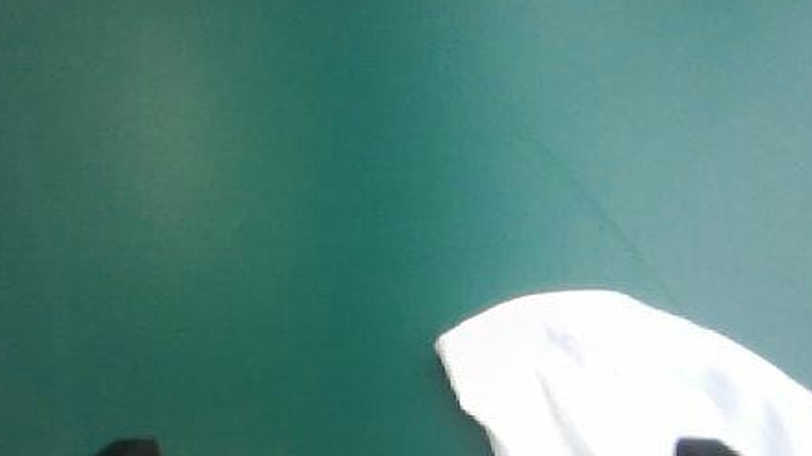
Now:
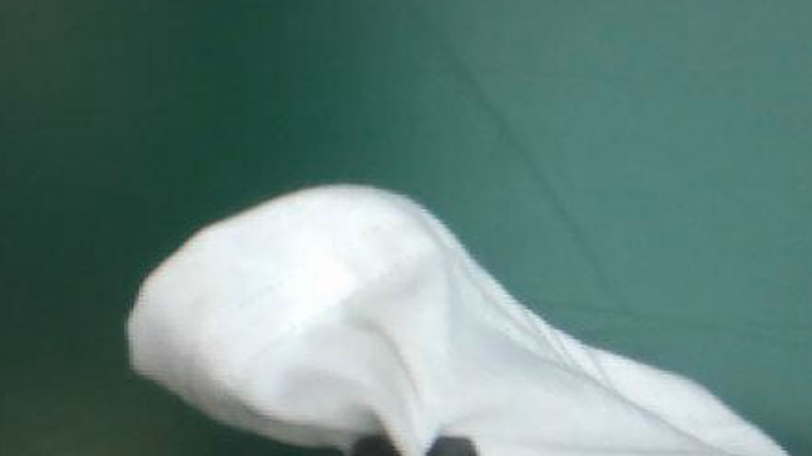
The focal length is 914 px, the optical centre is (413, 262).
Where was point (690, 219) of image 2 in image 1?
[799, 313]
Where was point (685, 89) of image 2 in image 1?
[789, 208]
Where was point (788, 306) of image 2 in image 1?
out of view
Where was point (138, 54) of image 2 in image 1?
[349, 187]
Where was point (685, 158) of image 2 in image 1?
[792, 263]
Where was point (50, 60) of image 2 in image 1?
[284, 192]
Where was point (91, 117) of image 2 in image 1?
[313, 235]
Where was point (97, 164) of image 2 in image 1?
[316, 270]
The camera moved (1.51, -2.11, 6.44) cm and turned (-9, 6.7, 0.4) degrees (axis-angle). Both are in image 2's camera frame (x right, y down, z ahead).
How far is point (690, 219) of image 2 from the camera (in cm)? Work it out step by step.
Same point in image 1: (799, 313)
Lens distortion: small
Without the rotation = (799, 313) rotated by (9, -6.7, -0.4) degrees = (679, 168)
Parallax in y = 168 - 219 = -51 px
Pixels from centre = 168 - 262 = -94 px
Depth = (focal length · move down - pixels from centre · move ahead) / parallax = (914 · (-2.11) - (-94) · 6.44) / (-51) = (-1928.54 - (-605.36)) / (-51) = -1323.18 / (-51) = 25.9 cm
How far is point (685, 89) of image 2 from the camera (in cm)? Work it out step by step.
Same point in image 1: (789, 208)
Lens distortion: small
Without the rotation = (789, 208) rotated by (9, -6.7, -0.4) degrees = (675, 64)
Parallax in y = 64 - 89 = -25 px
Pixels from centre = 64 - 262 = -198 px
Depth = (focal length · move down - pixels from centre · move ahead) / parallax = (914 · (-2.11) - (-198) · 6.44) / (-25) = (-1928.54 - (-1275.12)) / (-25) = -653.42 / (-25) = 26.1 cm
